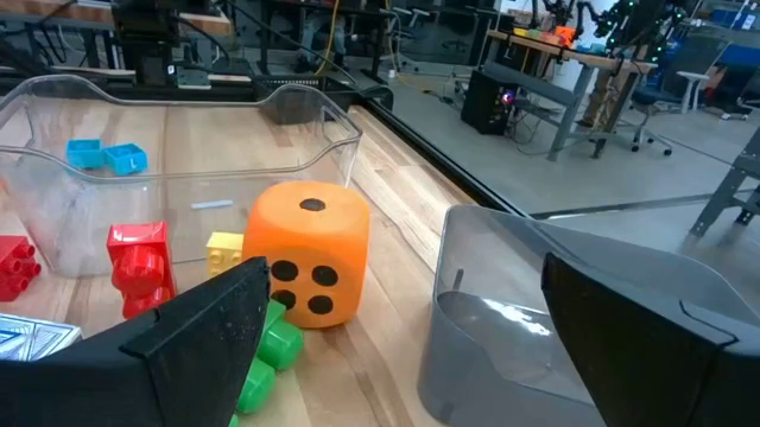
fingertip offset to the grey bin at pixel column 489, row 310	3.2 inches to the right, 5.2 inches down, 6.9 inches forward
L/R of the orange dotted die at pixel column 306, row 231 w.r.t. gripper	left
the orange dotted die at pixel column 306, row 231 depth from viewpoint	9.4 inches
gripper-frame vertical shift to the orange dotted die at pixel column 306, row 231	1.6 inches down
